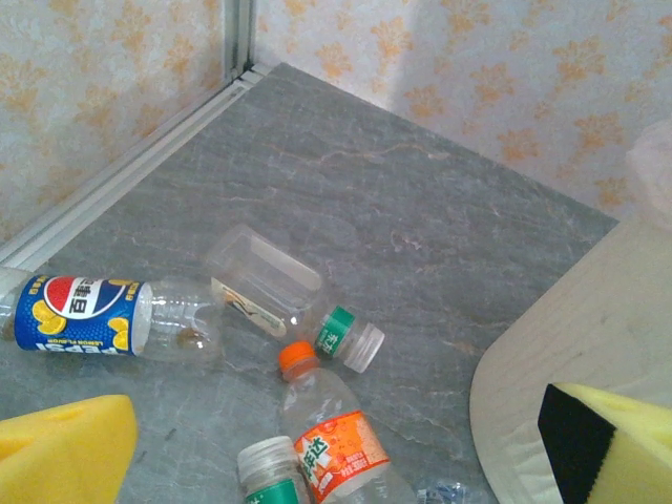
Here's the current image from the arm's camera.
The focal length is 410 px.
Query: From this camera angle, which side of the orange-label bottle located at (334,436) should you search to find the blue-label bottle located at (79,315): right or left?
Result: Left.
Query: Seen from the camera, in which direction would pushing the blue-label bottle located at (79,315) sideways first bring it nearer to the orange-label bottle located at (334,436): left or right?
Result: Right.
